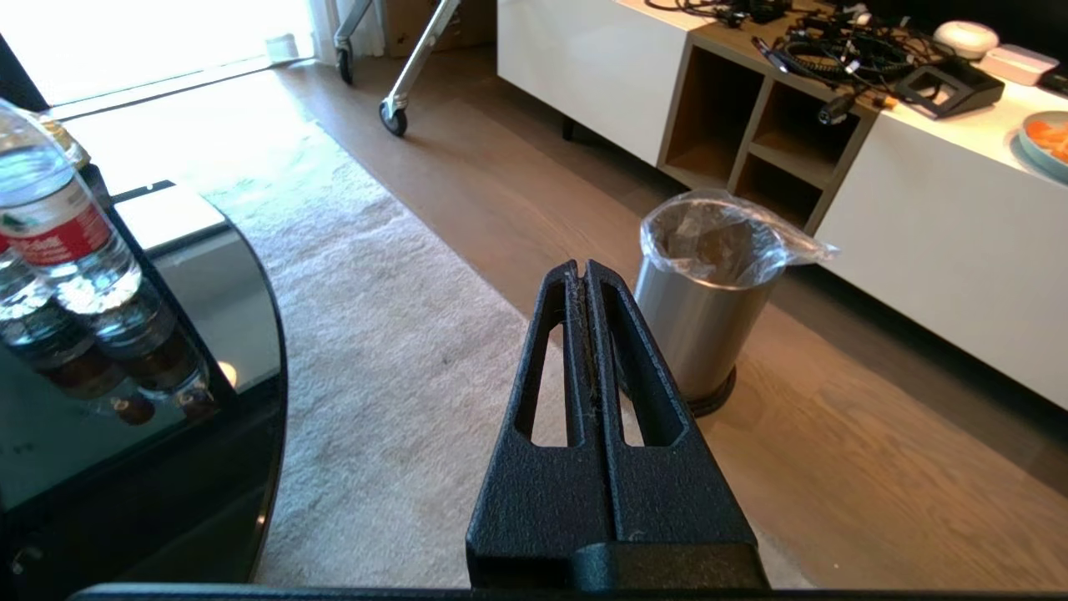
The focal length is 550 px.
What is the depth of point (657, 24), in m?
1.079
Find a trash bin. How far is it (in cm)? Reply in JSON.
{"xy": [721, 247], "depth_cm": 84.6}
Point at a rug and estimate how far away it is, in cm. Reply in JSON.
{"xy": [405, 332], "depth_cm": 103.5}
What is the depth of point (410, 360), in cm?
99.2
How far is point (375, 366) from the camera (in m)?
0.980
